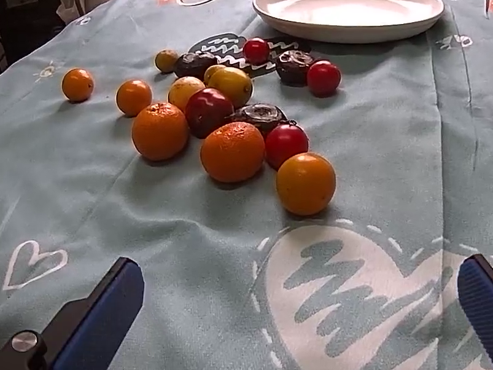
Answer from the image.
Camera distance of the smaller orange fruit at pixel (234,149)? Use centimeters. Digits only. 24.3
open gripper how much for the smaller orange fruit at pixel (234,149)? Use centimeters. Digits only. 4.4
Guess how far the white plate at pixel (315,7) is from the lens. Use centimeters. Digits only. 51.9
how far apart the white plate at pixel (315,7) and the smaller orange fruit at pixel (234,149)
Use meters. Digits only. 0.350
